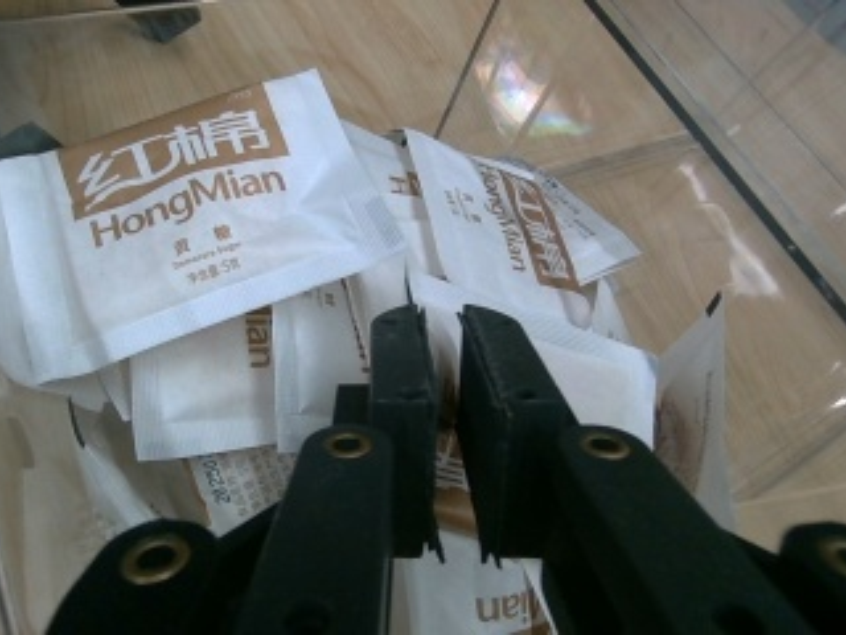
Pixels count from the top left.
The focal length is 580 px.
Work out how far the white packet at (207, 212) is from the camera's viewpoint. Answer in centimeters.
I'd estimate 10.7 cm.
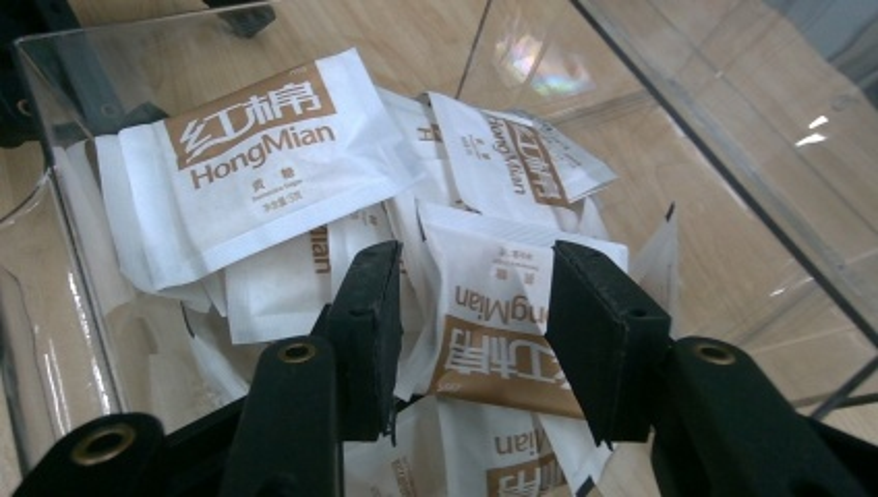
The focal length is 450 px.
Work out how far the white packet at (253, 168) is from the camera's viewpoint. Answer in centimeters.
I'd estimate 11.1 cm.
